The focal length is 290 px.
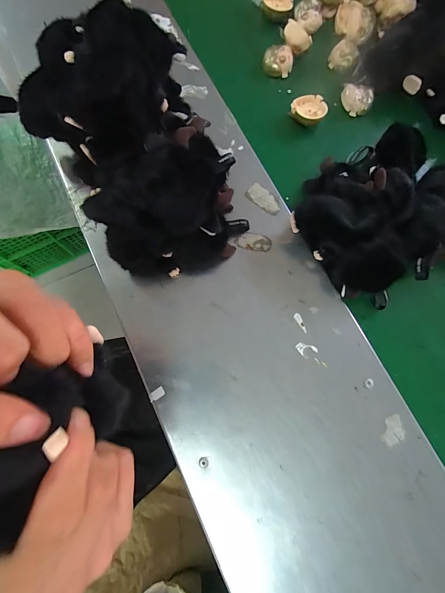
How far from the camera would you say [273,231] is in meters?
0.35

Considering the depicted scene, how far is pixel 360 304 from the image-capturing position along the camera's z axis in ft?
1.16

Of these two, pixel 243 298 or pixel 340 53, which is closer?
pixel 243 298

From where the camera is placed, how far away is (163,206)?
25.8cm

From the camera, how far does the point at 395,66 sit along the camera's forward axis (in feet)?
1.37

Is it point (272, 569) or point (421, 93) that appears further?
point (421, 93)

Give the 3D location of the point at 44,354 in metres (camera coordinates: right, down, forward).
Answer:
(-0.084, 0.027, 0.135)

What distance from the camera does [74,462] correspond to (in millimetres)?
124

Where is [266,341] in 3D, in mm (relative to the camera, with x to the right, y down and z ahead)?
(48, 49, 312)

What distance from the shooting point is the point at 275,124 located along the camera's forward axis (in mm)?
442

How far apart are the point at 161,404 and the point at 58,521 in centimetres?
18.1

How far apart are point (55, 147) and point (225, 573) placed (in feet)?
1.64

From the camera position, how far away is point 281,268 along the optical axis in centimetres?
33.9

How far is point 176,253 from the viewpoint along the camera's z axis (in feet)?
1.00

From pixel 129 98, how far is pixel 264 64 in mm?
298

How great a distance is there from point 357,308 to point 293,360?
0.11m

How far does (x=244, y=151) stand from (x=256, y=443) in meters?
0.35

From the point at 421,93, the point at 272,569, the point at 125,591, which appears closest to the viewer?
the point at 272,569

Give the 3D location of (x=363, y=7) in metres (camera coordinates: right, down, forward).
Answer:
(0.218, -0.449, 0.445)

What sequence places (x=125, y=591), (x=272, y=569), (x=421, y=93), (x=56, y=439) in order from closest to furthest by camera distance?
(x=56, y=439) < (x=272, y=569) < (x=421, y=93) < (x=125, y=591)

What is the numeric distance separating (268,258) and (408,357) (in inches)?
8.16

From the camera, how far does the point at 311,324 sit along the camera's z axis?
323 mm
